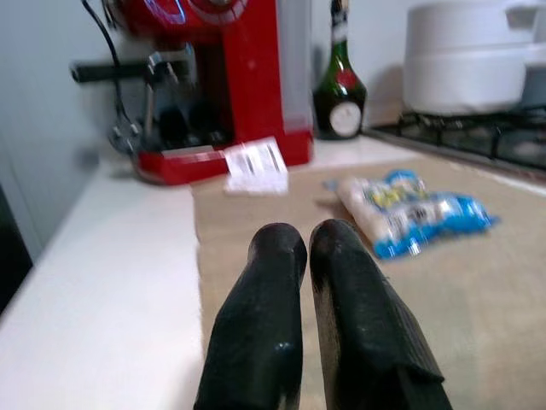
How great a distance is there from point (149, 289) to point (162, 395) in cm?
9.2

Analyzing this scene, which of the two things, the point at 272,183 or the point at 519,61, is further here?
the point at 519,61

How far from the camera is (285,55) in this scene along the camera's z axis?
0.45 meters

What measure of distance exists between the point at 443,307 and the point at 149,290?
7.15 inches

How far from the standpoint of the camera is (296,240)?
9.1 centimetres

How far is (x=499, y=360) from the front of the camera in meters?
0.17

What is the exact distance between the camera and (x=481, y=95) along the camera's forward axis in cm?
54.5

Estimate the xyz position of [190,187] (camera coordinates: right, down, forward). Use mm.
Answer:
(-108, -24, 435)

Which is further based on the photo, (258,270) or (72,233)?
(72,233)

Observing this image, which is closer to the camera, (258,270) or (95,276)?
(258,270)

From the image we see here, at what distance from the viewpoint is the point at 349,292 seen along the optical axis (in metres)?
0.07

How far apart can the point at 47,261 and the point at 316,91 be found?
509 mm

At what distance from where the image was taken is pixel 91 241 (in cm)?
31.2

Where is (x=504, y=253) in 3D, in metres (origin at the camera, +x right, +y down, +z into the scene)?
(0.161, 0.033, 0.243)

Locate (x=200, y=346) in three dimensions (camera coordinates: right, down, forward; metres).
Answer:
(-0.040, 0.072, 0.179)

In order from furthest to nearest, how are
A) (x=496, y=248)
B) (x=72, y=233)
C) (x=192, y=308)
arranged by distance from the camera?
1. (x=72, y=233)
2. (x=496, y=248)
3. (x=192, y=308)

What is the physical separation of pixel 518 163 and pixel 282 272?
447 millimetres

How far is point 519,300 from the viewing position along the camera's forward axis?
0.20 m

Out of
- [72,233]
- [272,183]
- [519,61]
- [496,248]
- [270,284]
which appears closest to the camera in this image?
[270,284]

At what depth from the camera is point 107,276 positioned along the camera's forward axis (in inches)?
9.90

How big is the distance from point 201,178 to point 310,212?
182 mm

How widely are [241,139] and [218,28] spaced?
13.6cm

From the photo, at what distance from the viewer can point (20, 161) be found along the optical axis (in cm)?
57.5
